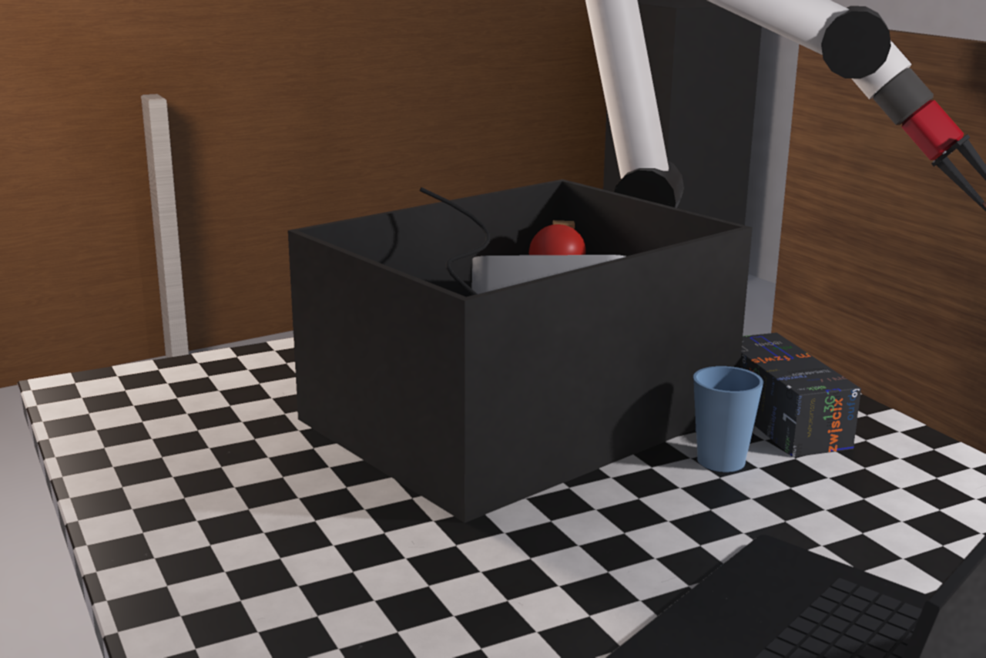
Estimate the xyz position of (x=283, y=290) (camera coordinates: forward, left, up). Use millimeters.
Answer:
(3926, 711, 130)

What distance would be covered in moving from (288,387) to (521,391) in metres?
0.406

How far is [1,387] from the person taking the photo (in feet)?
11.469

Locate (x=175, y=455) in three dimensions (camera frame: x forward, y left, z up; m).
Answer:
(1.212, 0.334, -0.133)

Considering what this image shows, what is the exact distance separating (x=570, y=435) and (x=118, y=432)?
0.501 metres

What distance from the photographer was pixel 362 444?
3.939 ft

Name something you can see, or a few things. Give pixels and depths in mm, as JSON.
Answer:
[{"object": "cup", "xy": [725, 415], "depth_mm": 1159}]

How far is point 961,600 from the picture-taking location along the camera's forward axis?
0.652 metres

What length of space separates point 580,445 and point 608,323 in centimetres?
12.8

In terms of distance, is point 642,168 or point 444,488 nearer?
point 444,488

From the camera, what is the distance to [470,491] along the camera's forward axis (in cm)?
107.8

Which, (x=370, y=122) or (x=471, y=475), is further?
(x=370, y=122)

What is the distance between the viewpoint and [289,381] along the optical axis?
140.5 centimetres

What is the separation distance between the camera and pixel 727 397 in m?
1.149

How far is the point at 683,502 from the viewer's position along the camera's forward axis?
44.30 inches

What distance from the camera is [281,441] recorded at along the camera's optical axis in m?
1.245

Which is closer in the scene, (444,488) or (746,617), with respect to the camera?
(746,617)

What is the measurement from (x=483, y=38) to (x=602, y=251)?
280.6 centimetres
